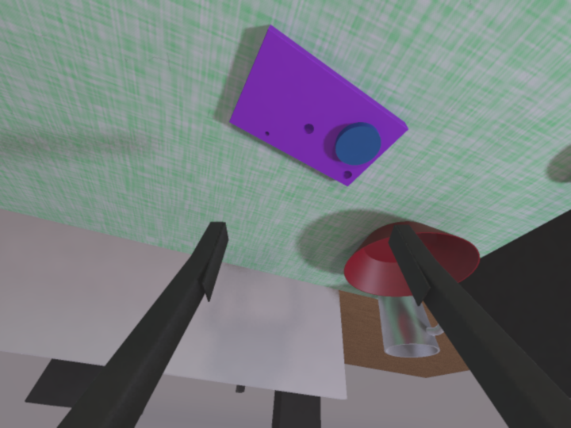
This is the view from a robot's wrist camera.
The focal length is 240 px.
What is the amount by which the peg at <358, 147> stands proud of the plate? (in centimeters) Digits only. 0.7
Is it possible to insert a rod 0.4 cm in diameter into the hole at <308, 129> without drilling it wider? Yes
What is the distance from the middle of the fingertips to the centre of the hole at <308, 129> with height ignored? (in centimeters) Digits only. 0.8
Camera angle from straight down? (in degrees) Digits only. 48
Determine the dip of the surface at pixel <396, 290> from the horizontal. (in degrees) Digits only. 53
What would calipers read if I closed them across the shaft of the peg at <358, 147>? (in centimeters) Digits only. 3.7
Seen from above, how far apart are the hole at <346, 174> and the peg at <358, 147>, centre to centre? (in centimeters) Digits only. 3.5
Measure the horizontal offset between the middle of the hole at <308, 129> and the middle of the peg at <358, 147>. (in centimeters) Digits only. 4.4
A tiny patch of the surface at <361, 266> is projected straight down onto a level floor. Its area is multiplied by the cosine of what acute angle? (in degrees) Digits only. 53
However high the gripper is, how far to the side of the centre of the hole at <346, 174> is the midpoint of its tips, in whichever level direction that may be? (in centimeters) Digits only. 6.7
